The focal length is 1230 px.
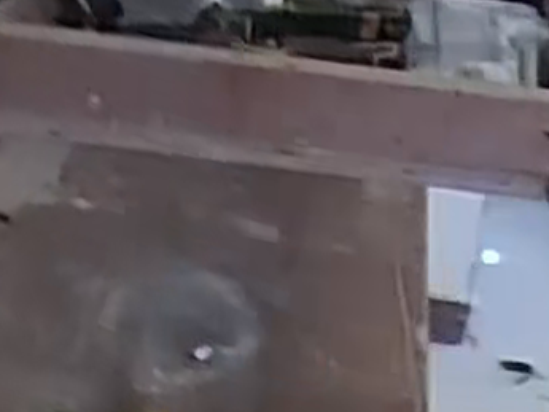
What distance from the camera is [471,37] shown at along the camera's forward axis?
0.807 metres

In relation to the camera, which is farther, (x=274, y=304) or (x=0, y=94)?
(x=0, y=94)

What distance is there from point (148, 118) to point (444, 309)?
52.07 inches

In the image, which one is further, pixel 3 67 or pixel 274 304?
pixel 3 67

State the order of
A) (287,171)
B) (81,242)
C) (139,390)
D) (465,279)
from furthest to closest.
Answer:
(465,279), (287,171), (81,242), (139,390)

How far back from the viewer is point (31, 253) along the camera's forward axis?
69.1 cm

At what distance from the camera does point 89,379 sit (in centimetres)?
61.5

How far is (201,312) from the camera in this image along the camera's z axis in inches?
25.80

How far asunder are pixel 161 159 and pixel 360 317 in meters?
0.183

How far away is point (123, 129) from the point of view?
76.6 cm

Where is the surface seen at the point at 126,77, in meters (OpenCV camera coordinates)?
(-0.090, -0.078, 0.750)

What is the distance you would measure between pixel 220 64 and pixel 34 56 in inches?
4.45

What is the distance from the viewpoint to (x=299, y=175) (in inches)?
30.22

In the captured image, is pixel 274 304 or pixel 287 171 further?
pixel 287 171

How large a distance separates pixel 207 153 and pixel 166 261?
0.341ft

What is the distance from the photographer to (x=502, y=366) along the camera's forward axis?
204.7cm

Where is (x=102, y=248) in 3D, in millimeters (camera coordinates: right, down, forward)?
(-97, 24, 699)

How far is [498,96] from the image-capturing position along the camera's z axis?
0.724 metres

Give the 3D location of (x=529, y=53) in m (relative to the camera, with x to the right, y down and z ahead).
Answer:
(0.171, -0.102, 0.825)

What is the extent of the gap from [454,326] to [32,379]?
4.876 feet

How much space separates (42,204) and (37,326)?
0.351 feet

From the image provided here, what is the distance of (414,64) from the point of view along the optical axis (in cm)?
77.8

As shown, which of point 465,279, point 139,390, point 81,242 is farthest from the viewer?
point 465,279
